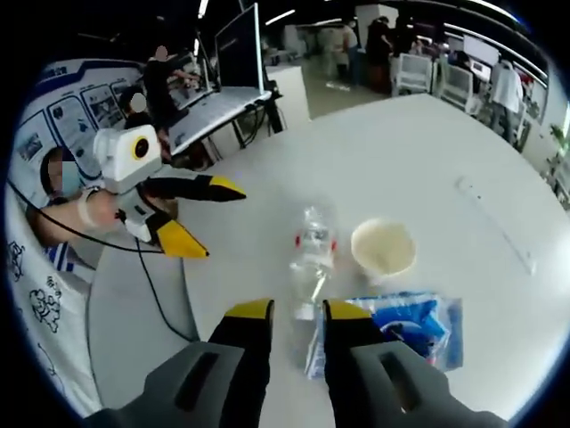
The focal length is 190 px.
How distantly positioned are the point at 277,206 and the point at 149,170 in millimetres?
233

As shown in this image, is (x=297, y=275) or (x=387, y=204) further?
(x=387, y=204)

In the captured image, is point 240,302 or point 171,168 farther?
point 240,302

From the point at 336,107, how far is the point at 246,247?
2.55 m

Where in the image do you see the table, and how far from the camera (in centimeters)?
(401,152), 38.5 centimeters

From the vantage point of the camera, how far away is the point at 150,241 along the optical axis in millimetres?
142

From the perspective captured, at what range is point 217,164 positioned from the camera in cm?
49.9

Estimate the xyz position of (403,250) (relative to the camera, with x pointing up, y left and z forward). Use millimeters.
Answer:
(-37, -122, 184)

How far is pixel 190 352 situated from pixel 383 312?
208 millimetres

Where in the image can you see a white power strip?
[494, 223]

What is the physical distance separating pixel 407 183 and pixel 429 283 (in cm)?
20.5

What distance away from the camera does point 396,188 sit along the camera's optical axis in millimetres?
323

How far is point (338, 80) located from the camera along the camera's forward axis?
3174mm

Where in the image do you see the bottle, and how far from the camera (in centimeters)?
(312, 254), 22.3 centimeters

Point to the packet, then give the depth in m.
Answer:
(401, 325), 0.164 m

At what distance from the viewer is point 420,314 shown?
166 millimetres

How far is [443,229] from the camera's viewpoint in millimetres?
251

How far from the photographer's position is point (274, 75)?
140.8cm

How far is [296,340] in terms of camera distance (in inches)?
8.18

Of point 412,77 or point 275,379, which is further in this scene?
point 412,77

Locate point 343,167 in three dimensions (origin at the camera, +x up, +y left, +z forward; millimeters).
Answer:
(107, -104, 384)

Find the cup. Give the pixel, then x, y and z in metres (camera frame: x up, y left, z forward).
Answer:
(383, 248), at (-0.039, -0.111, 0.215)
